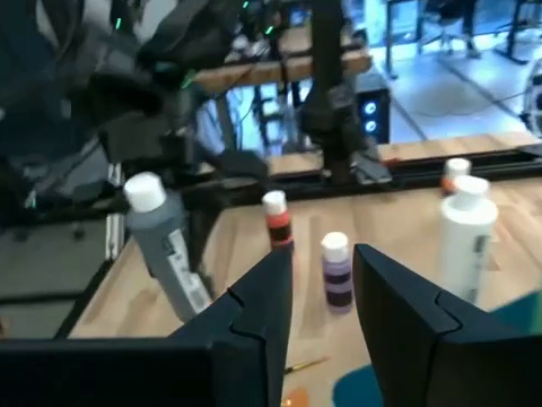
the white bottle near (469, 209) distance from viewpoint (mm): 333
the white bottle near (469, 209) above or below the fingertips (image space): above
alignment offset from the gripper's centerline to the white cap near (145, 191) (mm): left 136 and down 46
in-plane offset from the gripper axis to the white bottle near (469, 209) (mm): right 147 and down 70
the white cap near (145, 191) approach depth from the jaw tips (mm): 194
